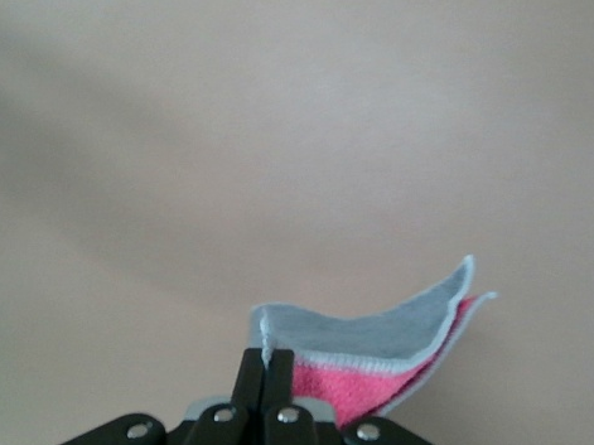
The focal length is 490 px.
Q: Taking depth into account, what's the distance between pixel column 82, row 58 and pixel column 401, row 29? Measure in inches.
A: 13.3 in
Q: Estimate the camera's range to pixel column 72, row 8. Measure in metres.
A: 0.523 m
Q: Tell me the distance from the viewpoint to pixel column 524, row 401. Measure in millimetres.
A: 430 mm
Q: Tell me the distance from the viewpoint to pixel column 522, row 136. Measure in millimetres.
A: 431 mm
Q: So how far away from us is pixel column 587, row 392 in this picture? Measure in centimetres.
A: 42.0 cm
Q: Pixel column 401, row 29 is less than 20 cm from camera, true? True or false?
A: False
